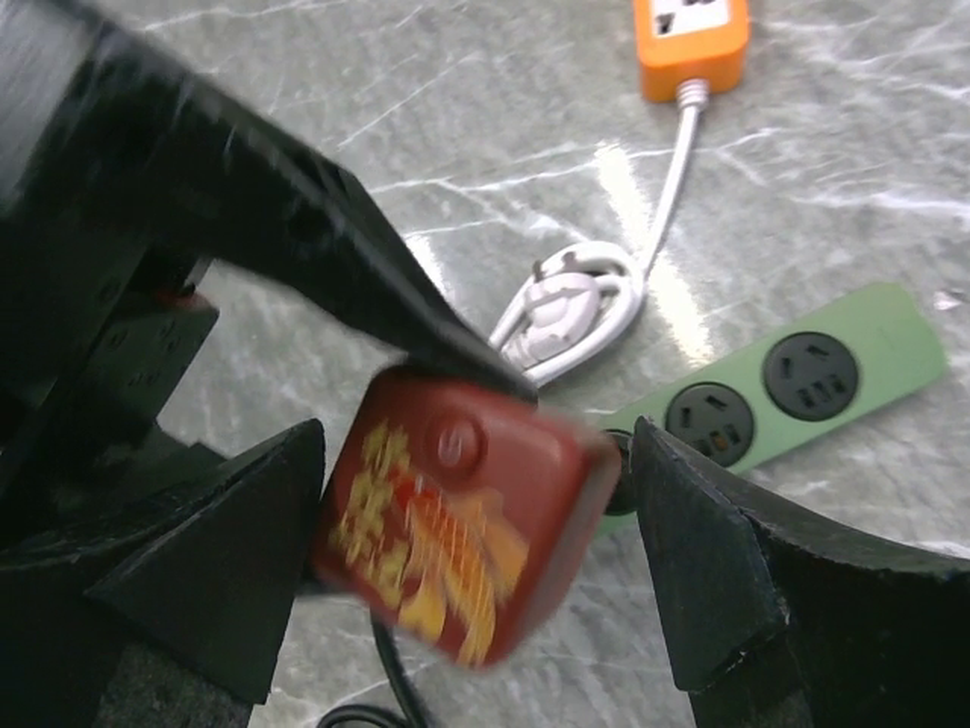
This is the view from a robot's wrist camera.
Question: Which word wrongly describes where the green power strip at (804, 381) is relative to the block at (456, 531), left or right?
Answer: left

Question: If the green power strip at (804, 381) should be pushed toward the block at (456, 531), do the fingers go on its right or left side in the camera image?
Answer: right

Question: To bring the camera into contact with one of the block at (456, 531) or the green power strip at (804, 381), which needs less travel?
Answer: the block

